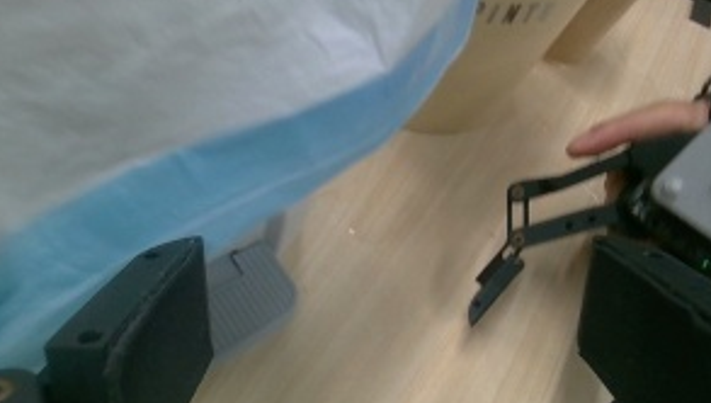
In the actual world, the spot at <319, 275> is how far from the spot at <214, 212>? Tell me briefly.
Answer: 7.2 inches
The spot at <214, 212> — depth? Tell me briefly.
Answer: It's 3.7 inches away.
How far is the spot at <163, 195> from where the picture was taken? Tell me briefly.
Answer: I'd say 3.6 inches.
